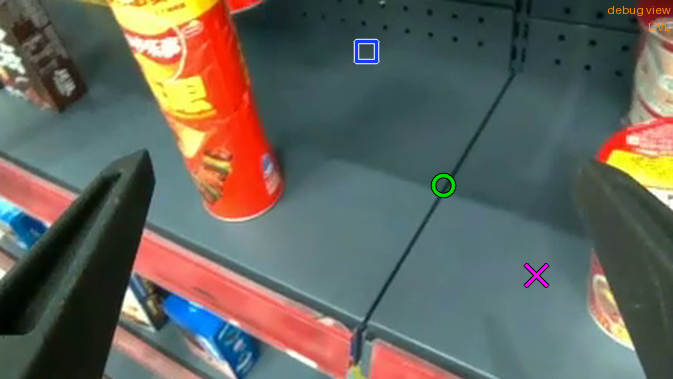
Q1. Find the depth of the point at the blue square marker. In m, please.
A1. approx. 0.55 metres

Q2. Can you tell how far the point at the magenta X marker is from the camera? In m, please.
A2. approx. 0.36 metres

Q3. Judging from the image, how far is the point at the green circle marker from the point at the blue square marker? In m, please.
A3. approx. 0.20 metres

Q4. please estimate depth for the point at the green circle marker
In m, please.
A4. approx. 0.42 metres

